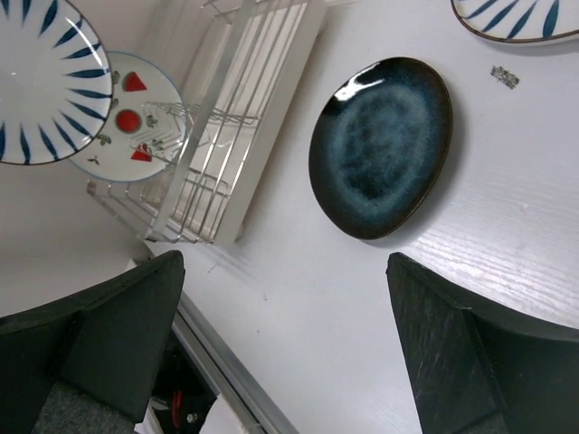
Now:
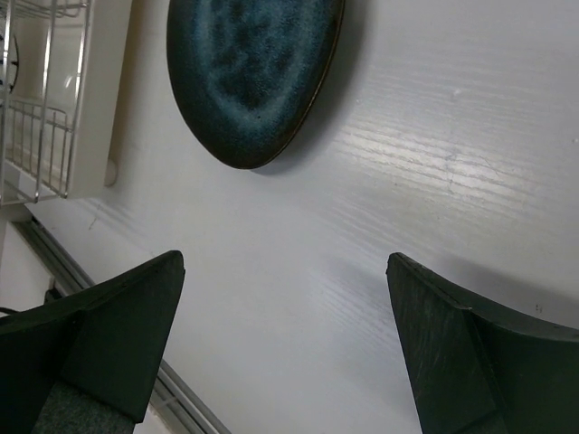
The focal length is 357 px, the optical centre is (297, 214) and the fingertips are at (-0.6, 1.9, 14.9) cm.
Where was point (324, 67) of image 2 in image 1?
[433, 179]
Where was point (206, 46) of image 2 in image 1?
[339, 153]
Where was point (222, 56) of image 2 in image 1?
[351, 161]
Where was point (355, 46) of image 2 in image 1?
[452, 168]
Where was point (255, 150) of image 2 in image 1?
[372, 227]
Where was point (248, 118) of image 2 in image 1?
[367, 205]
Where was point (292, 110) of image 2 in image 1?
[404, 204]
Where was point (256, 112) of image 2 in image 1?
[374, 202]
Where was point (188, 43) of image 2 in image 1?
[326, 150]
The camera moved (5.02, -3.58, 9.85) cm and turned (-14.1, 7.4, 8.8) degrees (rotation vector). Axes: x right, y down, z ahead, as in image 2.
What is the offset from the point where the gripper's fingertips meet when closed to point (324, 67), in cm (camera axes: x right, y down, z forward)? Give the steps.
Same point in image 1: (433, 179)
Lens distortion: small
Without the rotation = (433, 179) rotated by (14.1, -7.4, -8.8) degrees = (375, 72)
Shift in x = 375 - 324 = 51 px
Pixels from centre = 375 - 297 = 78 px
Depth = (focal length · move right - pixels from centre · move ahead) / shift = (357 · 5.02 - 78 · 9.85) / 51 = (1792.14 - 768.3) / 51 = 1023.84 / 51 = 20.1 cm
Right of the camera = (x - centre x) · depth / focal length = (324 - 297) · 20.1 / 357 = 1.5 cm
Down from the camera = (y - centre y) · depth / focal length = (67 - 214) · 20.1 / 357 = -8.3 cm
Offset = (right, down, depth) - fingertips = (1.5, -8.3, 20.1) - (-0.6, 1.9, 14.9) = (2.1, -10.2, 5.2) cm
Between the fingers? no
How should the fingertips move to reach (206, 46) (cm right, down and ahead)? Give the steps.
Same point in image 1: (339, 153)
Lens distortion: small
Without the rotation = (339, 153) rotated by (14.1, -7.4, -8.8) degrees = (276, 55)
Shift in x = 276 - 206 = 70 px
Pixels from centre = 276 - 297 = -21 px
Depth = (focal length · move right - pixels from centre · move ahead) / shift = (357 · 5.02 - (-21) · 9.85) / 70 = (1792.14 - (-206.85)) / 70 = 1998.99 / 70 = 28.6 cm
Right of the camera ≈ -7.4 cm
Down from the camera ≈ -13.6 cm
Offset = (right, down, depth) - fingertips = (-7.4, -13.6, 28.6) - (-0.6, 1.9, 14.9) = (-6.8, -15.5, 13.7) cm
Between the fingers? no
